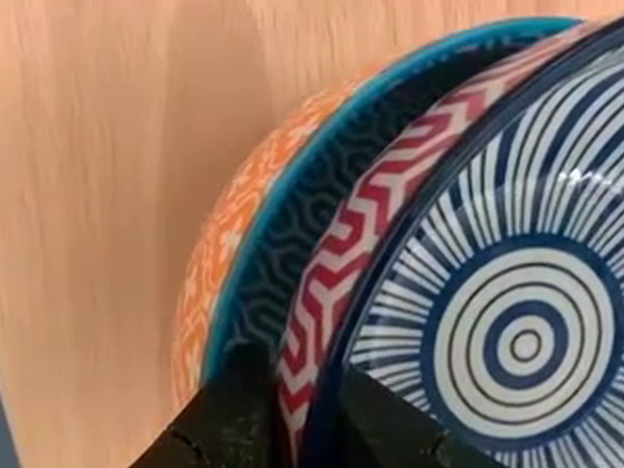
What depth would a depth sensor at the camera report for the red patterned bowl located at (307, 370)? [m]
Not visible? Then just say "missing".
Depth: 0.083 metres.
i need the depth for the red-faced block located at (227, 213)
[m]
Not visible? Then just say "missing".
missing
